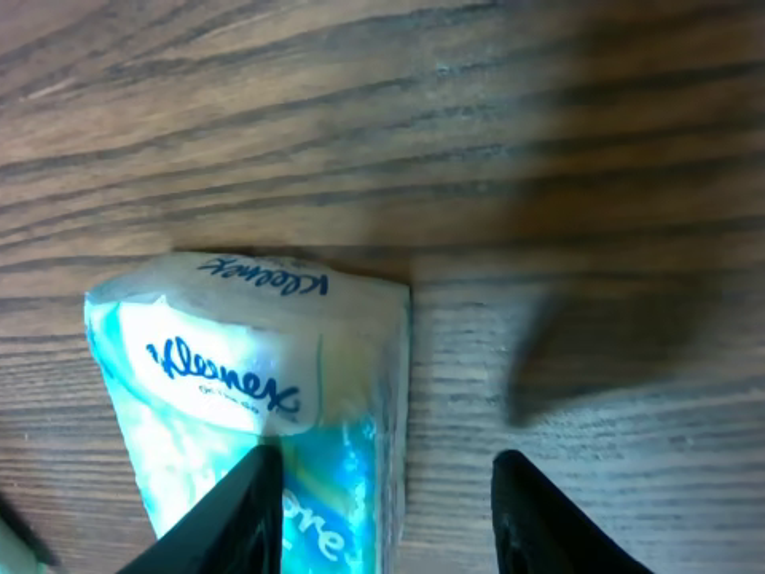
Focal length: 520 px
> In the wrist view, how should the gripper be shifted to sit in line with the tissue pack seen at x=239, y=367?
Left by 2.6 centimetres and up by 2.4 centimetres
